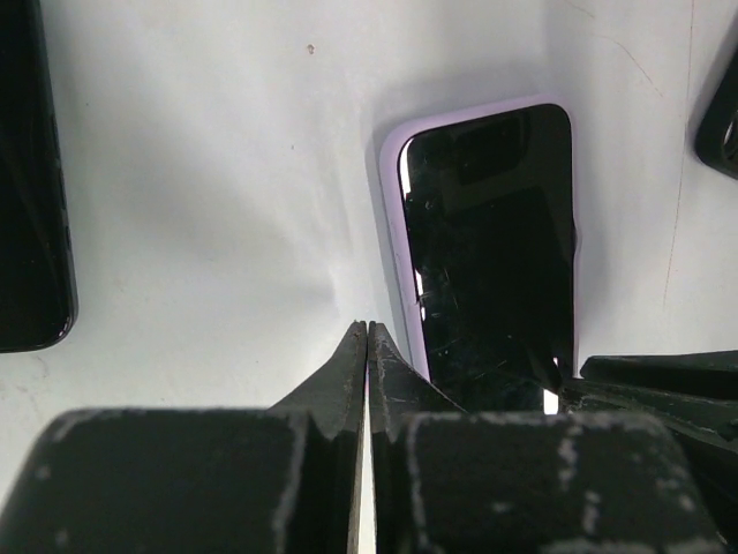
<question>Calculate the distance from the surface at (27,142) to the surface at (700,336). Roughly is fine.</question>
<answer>They're about 305 mm apart.</answer>
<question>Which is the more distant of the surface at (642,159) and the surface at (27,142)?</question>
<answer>The more distant is the surface at (642,159).</answer>
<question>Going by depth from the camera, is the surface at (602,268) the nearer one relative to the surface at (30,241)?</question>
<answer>No</answer>
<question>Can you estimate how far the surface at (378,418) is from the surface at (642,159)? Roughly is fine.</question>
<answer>The distance is about 179 mm.</answer>
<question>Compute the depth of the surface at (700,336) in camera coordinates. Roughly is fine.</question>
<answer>Approximately 239 mm.</answer>
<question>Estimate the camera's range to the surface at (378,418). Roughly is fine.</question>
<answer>Its depth is about 74 mm.</answer>
